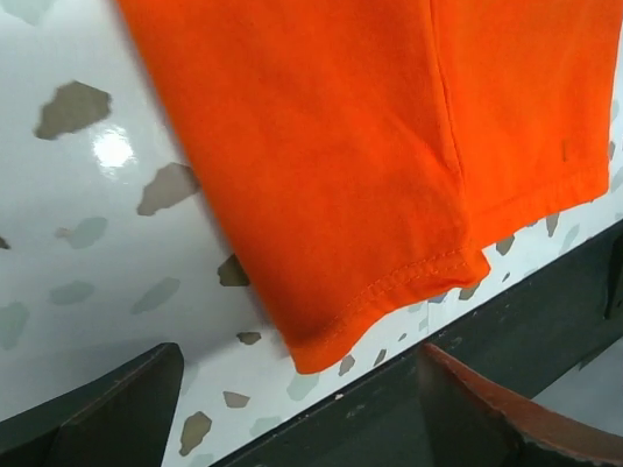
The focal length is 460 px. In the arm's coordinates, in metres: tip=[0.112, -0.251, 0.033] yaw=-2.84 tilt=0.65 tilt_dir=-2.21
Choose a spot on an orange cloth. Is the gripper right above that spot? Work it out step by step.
Orange cloth: at (369, 139)
Where the gripper would land: (262, 317)
Gap right in the image ≈ 0.039 m
Gap up in the image ≈ 0.061 m
Image right, in the arm's axes = (cos(yaw), sin(yaw)) = (cos(-2.84), sin(-2.84)) = (-0.955, -0.297)
Image up, in the arm's axes = (-sin(yaw), cos(yaw)) = (0.297, -0.955)
Move = gap right · image right + gap up · image up = 0.039 · (-0.955, -0.297) + 0.061 · (0.297, -0.955) = (-0.019, -0.070) m
New position = tip + move = (0.112, -0.251) + (-0.019, -0.070) = (0.093, -0.321) m
Length of the move = √((-0.019)² + (-0.070)²) = 0.073 m
Lined up (within 0.02 m)? 0.073 ≥ 0.02, so no
